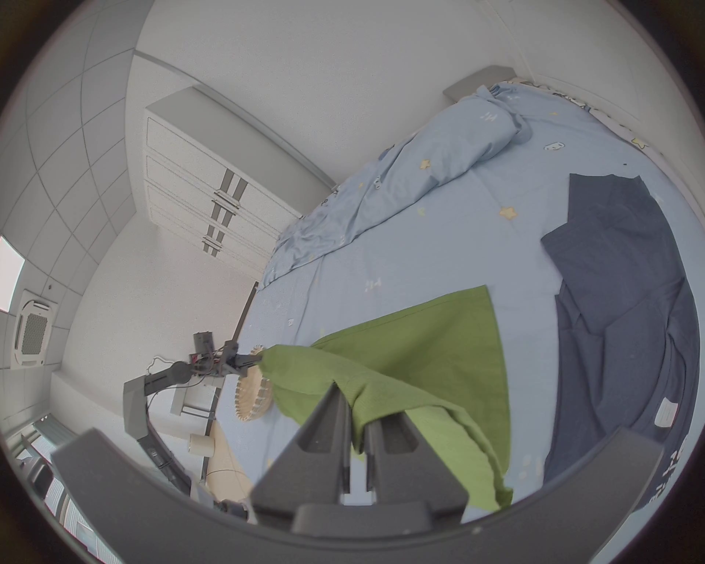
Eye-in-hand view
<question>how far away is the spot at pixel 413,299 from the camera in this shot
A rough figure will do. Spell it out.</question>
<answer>thirty-six centimetres</answer>
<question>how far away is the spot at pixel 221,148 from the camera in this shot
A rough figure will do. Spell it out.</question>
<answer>ninety-seven centimetres</answer>
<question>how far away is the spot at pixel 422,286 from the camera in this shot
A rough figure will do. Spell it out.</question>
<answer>thirty-six centimetres</answer>
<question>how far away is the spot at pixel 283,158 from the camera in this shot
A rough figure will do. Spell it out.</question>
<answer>one hundred thirty-five centimetres</answer>
